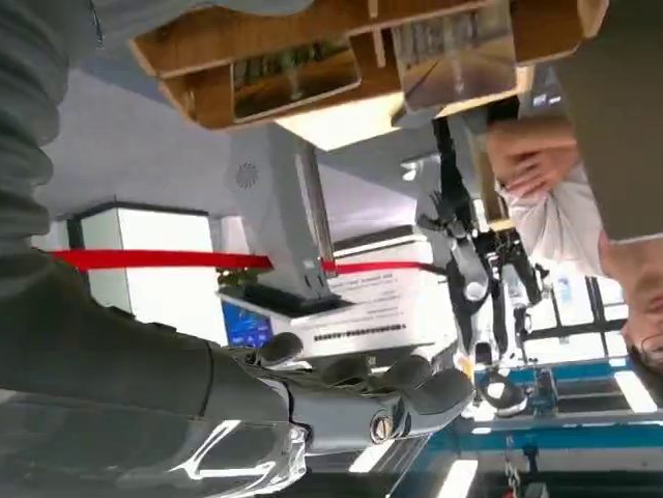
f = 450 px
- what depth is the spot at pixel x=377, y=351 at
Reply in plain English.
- Looks like 26.3 feet.
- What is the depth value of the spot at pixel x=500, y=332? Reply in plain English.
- Around 6.7 feet.
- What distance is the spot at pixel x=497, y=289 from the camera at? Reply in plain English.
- Roughly 6.9 feet.
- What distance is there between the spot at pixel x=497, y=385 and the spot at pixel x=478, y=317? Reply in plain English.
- It comes to 1.7 feet.
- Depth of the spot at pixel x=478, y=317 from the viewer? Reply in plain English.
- About 6.4 feet.
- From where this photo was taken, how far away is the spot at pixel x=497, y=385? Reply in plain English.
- 7.3 feet.
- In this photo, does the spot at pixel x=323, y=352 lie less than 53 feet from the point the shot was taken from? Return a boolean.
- true
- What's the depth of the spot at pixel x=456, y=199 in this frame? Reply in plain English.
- 7.0 feet from the camera.
